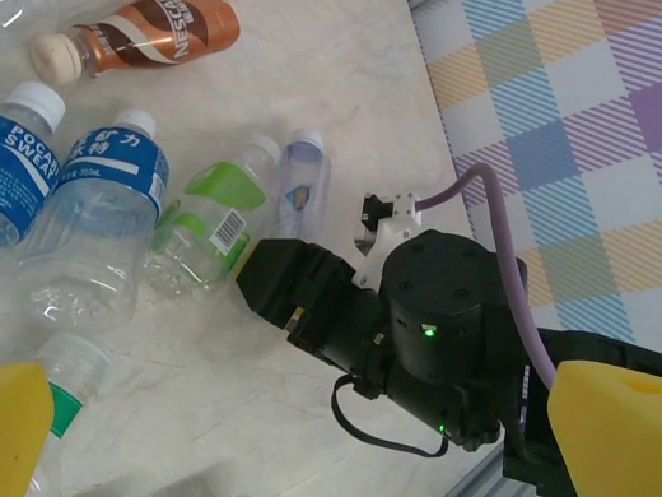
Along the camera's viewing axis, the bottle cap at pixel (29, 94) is 29 centimeters out.
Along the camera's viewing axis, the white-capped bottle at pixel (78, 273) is 25 centimeters out.
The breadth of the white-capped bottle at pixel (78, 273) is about 6 centimeters.
